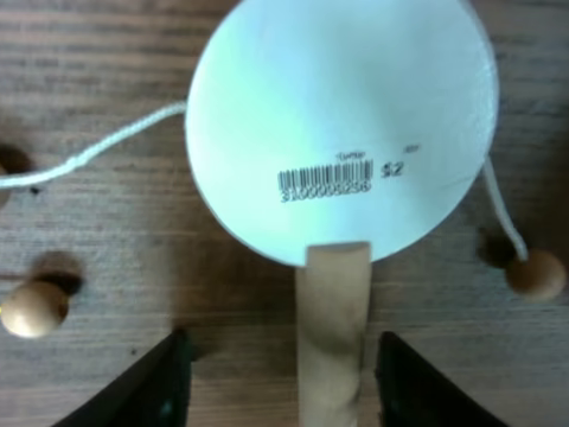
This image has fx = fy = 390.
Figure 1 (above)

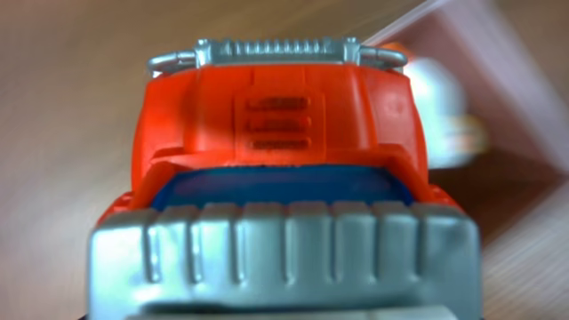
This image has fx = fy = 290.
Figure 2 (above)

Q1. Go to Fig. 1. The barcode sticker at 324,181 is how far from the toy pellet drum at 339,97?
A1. 1.5 centimetres

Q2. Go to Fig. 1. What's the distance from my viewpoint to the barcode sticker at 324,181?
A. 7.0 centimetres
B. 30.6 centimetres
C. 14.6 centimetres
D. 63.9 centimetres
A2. A

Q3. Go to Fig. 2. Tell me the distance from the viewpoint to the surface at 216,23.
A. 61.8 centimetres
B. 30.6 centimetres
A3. B

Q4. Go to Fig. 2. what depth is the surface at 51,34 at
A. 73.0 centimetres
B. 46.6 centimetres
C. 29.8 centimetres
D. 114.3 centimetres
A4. C

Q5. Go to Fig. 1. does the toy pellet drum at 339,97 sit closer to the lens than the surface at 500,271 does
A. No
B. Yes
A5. B

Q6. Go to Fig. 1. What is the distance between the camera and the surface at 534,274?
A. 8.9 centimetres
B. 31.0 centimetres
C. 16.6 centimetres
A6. A

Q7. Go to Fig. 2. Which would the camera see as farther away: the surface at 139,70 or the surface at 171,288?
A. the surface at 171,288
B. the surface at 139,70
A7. B

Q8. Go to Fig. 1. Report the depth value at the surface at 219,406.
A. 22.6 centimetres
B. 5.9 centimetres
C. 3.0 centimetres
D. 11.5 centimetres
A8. D

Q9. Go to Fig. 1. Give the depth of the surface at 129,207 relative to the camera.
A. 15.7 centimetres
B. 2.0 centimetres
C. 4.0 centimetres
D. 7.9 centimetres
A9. D

